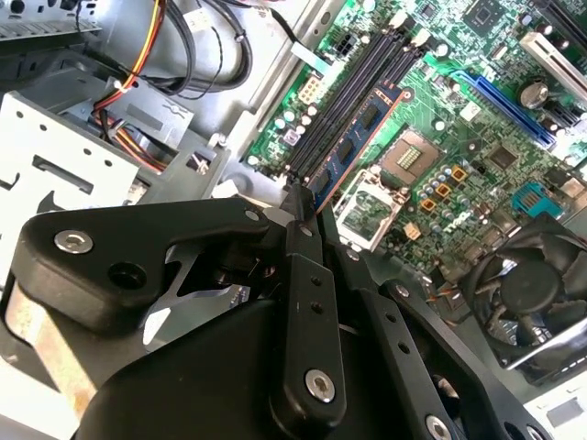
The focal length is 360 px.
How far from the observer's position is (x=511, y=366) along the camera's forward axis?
24.2 centimetres

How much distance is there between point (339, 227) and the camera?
0.331 meters

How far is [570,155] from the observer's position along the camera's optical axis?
1.024ft

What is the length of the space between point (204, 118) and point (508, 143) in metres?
0.263

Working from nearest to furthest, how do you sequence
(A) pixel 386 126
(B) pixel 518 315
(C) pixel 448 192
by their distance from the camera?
1. (B) pixel 518 315
2. (A) pixel 386 126
3. (C) pixel 448 192

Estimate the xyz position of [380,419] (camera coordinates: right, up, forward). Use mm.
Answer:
(17, -38, 68)

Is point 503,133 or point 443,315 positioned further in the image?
point 443,315

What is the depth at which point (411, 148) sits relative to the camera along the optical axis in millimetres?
312

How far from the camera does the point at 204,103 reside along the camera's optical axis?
1.020 feet

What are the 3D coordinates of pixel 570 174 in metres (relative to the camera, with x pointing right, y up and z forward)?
(0.236, 0.038, 0.304)

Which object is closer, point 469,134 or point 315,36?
point 315,36

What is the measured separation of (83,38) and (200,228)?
240 millimetres

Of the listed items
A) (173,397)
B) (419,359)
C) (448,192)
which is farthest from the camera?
(448,192)

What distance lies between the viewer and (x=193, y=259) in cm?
9.6

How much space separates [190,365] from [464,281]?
306 millimetres

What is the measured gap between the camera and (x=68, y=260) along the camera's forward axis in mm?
64

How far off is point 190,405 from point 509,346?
26.3cm

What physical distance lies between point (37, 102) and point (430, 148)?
292 mm

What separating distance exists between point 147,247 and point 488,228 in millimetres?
352

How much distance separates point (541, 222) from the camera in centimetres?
28.0

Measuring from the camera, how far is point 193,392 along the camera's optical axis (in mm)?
58

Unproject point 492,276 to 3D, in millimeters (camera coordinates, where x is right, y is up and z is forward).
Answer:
(165, -47, 297)

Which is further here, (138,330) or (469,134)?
(469,134)
